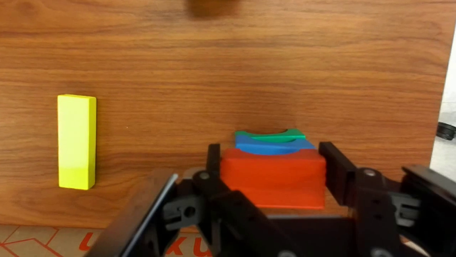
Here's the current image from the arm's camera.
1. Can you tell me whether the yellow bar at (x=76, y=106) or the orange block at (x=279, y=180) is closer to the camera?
The orange block.
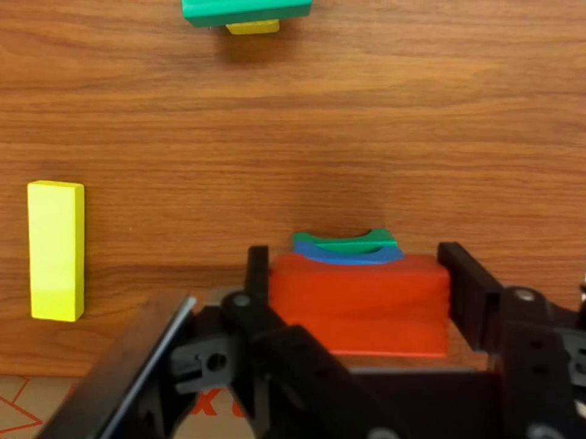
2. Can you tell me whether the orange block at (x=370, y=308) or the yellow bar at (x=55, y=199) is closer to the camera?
The orange block.
